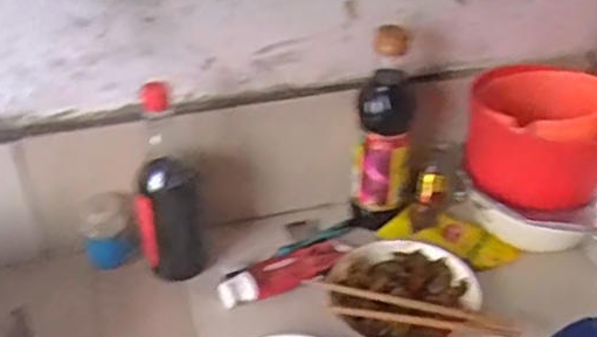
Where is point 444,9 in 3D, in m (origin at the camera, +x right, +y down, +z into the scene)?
(0.180, -0.194, 0.896)

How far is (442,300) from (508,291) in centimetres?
12.2

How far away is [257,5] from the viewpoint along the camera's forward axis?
82.7cm

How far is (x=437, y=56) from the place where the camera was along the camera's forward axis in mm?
953

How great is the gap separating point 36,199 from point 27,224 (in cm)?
3.1

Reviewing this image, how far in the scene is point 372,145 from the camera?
88.8 centimetres

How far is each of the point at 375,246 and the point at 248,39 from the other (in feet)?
0.958

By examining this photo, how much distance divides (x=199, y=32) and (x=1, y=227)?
12.04 inches

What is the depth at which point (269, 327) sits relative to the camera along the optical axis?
820mm

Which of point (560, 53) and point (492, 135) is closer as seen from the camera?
point (492, 135)

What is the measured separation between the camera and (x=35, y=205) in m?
0.849

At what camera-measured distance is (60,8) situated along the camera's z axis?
2.525ft

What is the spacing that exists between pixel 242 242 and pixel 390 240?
19.2 centimetres

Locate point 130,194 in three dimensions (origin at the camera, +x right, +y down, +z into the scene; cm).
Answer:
(-19.2, 3.1, 86.1)

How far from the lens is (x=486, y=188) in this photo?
924 millimetres

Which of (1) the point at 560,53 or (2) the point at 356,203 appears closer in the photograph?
(2) the point at 356,203

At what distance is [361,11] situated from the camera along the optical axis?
33.97 inches

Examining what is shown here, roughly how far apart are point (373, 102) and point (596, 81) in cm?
28.3

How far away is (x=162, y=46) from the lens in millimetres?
818

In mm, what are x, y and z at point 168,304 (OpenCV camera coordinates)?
(-146, 155, 842)

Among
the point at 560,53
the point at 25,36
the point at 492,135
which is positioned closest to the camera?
the point at 25,36

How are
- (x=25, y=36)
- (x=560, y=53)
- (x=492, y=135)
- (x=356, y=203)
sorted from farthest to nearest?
1. (x=560, y=53)
2. (x=356, y=203)
3. (x=492, y=135)
4. (x=25, y=36)
